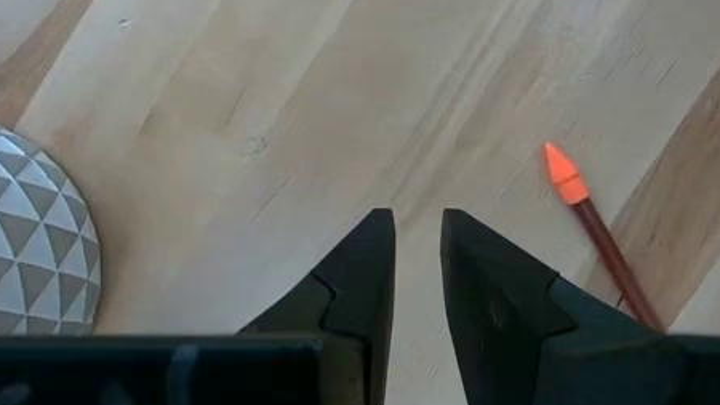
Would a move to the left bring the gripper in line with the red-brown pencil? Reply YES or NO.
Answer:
NO
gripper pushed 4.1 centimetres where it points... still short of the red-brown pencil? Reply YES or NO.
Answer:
YES
